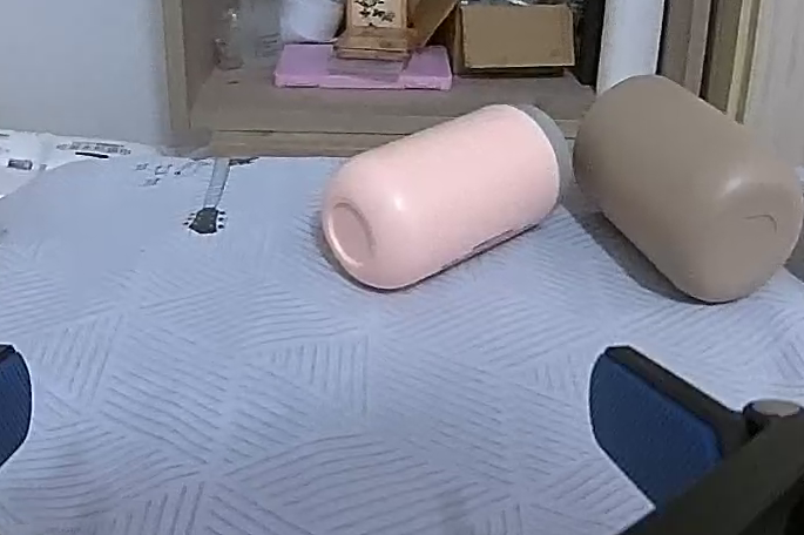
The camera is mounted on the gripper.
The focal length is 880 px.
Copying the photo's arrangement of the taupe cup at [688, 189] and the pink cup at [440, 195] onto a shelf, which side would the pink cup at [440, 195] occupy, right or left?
left
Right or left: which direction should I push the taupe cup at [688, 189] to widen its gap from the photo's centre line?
right
